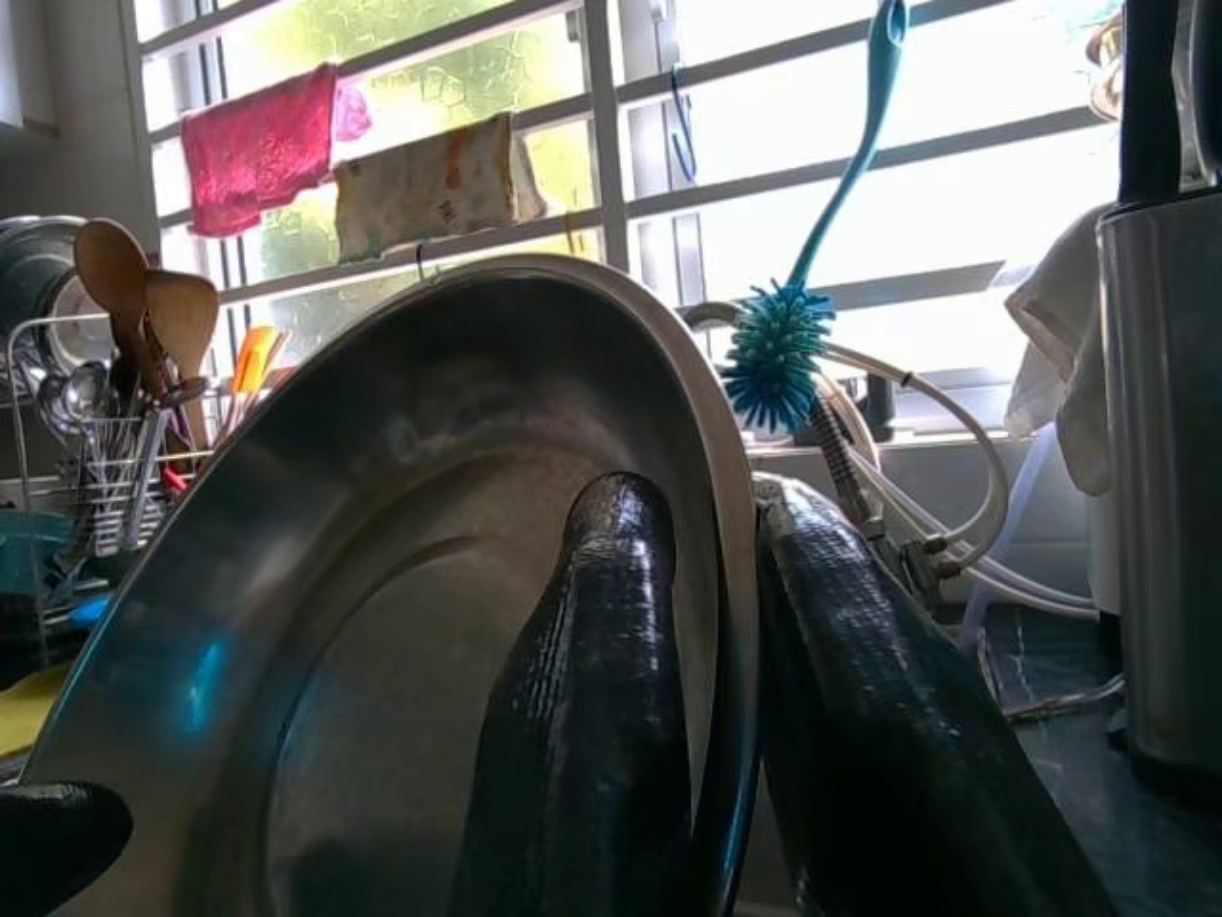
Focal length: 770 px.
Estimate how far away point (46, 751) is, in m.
0.18
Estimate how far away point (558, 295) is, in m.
0.15
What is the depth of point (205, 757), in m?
0.20
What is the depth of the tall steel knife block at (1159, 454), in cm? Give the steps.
True span ≈ 24.0 cm
Edges: (1159, 205), (1159, 780)
Span in the image = 780 - 205 = 575 px
Depth = focal length × true span / span in the image = 770 × 24.0 / 575 = 32.1 cm
